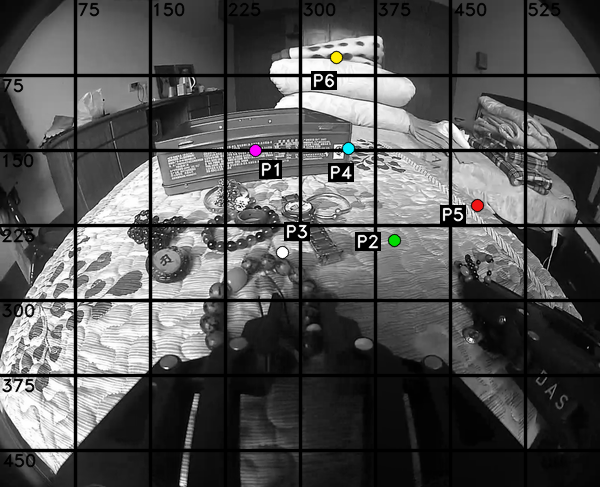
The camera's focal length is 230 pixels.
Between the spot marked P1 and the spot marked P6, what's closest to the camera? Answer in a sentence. Of the spot marked P1 and the spot marked P6, the camera is closer to the spot marked P1.
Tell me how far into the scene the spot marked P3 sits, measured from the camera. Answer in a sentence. The range from the camera to the spot marked P3 is 170 millimetres.
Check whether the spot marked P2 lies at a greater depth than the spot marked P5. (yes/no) no
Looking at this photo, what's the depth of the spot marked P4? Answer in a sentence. In this image, the depth of the spot marked P4 is roughly 279 millimetres.
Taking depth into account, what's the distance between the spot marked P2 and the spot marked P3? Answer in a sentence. The vector from the spot marked P2 to the spot marked P3 has a length of 93 millimetres.
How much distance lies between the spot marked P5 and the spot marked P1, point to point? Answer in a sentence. A straight line from the spot marked P5 to the spot marked P1 would be 301 millimetres long.
